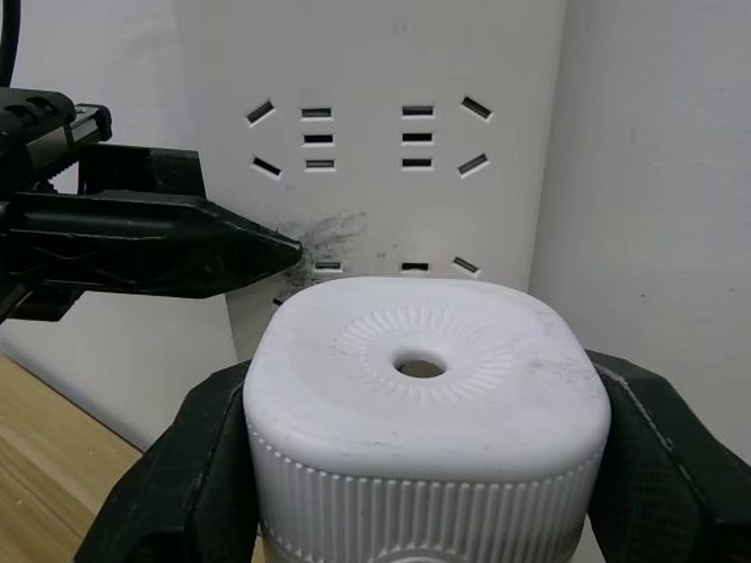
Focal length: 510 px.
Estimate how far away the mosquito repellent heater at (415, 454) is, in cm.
7.1
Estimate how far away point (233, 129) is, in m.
0.13
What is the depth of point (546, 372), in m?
0.08
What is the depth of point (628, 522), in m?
0.07
